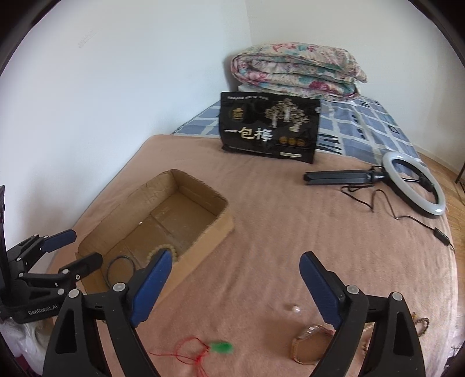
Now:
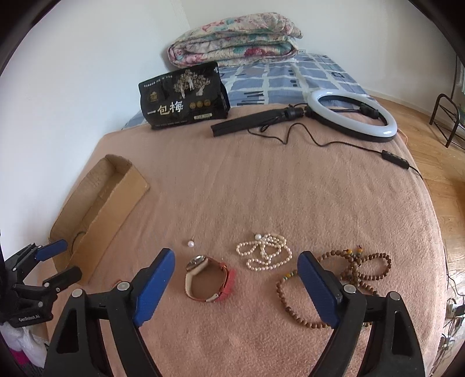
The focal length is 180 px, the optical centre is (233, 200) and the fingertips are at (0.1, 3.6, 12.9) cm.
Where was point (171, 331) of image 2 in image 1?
out of view
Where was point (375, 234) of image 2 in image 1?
[424, 303]
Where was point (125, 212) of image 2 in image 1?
[202, 255]
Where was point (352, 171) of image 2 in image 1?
[416, 247]
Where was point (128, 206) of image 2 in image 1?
[209, 249]
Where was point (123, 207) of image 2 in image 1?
[204, 250]
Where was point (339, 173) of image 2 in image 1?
[408, 248]
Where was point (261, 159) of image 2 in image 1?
[355, 224]
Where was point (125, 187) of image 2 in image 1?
[213, 228]
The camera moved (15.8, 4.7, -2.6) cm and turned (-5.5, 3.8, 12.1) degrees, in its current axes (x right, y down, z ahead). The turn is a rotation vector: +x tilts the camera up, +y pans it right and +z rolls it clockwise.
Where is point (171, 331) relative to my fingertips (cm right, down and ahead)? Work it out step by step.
Match in image 1: out of view, so can't triangulate
Depth ≈ 17.7 cm
Right of the camera ≈ -8.2 cm
Down from the camera ≈ 17.3 cm
From the fingertips = (right, down, depth) - fingertips = (-8.2, 17.3, 17.7) - (0.1, 3.6, 12.9) = (-8.3, 13.7, 4.8) cm
Between the fingers? no
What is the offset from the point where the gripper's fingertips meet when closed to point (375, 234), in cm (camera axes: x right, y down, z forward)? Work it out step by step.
Match in image 1: (424, 303)
Lens distortion: too large to triangulate
Depth ≈ 19.0 cm
Right of the camera ≈ 19.9 cm
Down from the camera ≈ 4.8 cm
From the fingertips = (right, down, depth) - fingertips = (19.9, 4.8, 19.0) - (0.1, 3.6, 12.9) = (19.8, 1.2, 6.1) cm
Between the fingers? no
